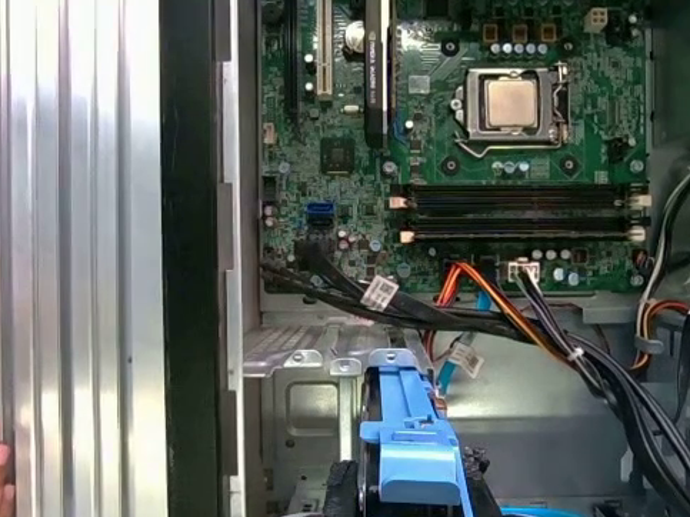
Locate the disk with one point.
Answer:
(412, 436)

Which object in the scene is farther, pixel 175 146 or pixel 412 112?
pixel 412 112

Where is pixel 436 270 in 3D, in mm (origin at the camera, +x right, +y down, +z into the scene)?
(58, 8, 352)

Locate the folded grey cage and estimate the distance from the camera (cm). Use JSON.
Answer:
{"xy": [297, 402], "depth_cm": 37.4}

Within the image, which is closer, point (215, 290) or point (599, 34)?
point (215, 290)

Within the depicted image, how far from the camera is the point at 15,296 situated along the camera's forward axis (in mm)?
389

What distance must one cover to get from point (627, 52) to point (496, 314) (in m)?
0.192

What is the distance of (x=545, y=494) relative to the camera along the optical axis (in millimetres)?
370

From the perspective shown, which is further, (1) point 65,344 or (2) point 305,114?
(1) point 65,344

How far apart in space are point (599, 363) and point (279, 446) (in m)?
0.207

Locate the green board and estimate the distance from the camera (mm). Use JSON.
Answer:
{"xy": [476, 129], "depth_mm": 348}

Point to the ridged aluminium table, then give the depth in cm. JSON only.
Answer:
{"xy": [77, 200], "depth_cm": 38.5}

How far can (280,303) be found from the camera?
36.4cm

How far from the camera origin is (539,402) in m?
0.370

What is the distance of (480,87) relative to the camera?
349 millimetres

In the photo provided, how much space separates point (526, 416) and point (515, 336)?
9.7cm

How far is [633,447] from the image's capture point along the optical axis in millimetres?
260

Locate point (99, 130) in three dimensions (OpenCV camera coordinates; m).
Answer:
(-0.163, -0.085, 0.383)

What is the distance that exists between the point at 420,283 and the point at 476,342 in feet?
0.193

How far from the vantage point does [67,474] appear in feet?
1.281

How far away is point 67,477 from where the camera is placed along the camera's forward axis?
39.1 cm
